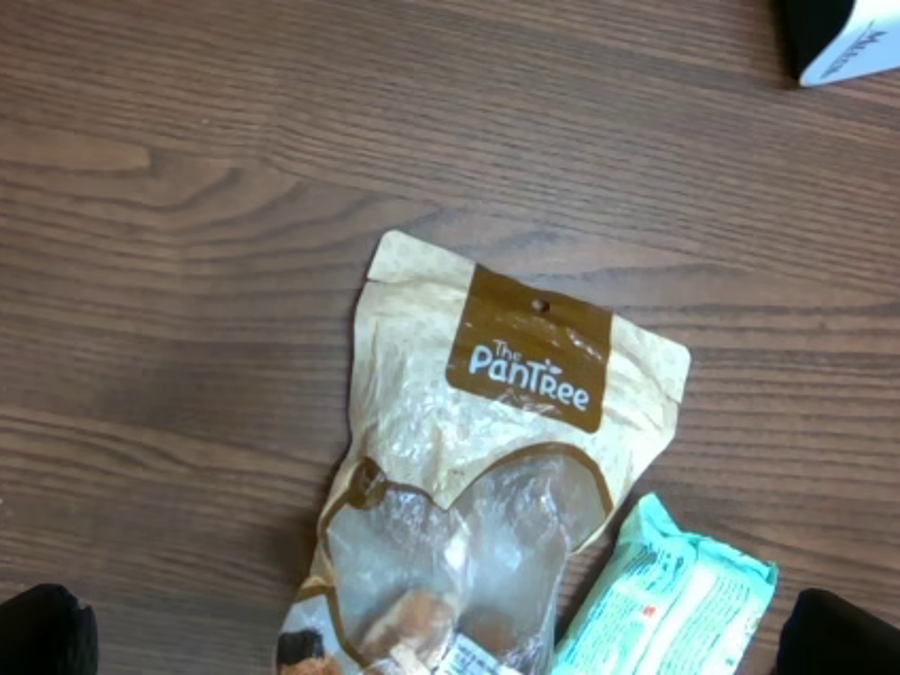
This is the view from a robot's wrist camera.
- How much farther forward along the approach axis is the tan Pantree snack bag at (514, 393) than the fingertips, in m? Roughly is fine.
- About 0.18 m.
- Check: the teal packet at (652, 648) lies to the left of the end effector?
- No
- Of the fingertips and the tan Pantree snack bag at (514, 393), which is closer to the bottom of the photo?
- The fingertips are nearer the bottom of the photo than the tan Pantree snack bag at (514, 393).
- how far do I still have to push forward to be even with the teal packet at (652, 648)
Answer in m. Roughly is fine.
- The teal packet at (652, 648): 0.15 m.
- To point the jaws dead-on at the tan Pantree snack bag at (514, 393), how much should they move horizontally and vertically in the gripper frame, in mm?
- Move the gripper 41 mm to the right and 57 mm down.
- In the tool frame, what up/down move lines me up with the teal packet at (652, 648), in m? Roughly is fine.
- For the arm to point straight at the teal packet at (652, 648), its up/down shift in the tool frame is 0.17 m down.
